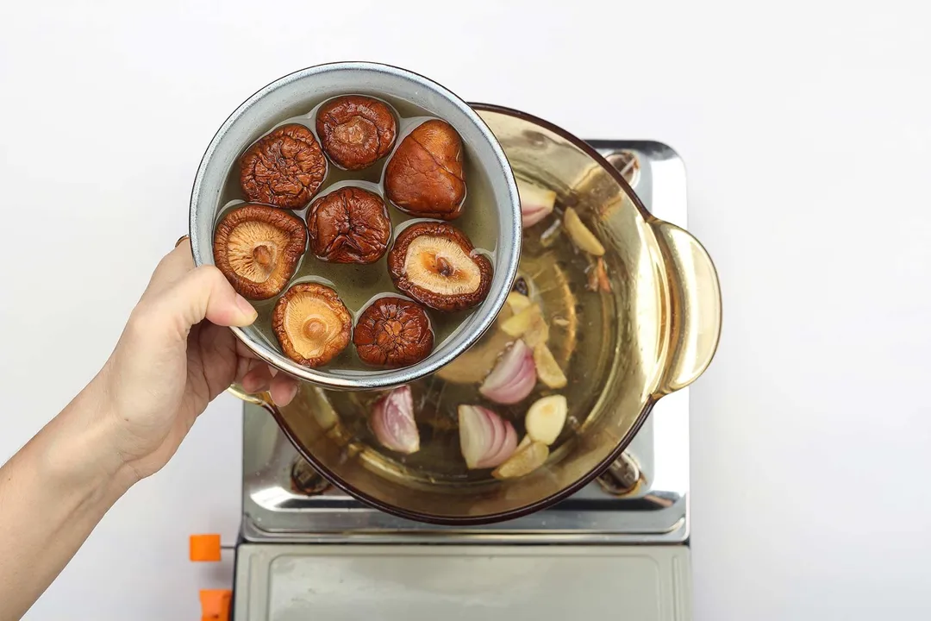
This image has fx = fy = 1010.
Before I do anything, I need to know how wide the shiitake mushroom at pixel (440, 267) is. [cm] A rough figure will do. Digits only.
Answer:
5
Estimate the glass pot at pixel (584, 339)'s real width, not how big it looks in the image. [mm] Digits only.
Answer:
232
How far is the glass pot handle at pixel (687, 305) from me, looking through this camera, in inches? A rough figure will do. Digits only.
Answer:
22
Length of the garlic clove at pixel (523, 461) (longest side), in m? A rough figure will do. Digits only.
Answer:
0.04
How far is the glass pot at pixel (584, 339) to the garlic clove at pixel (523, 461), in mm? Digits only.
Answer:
81
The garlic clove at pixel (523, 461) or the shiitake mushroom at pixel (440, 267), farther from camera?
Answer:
garlic clove
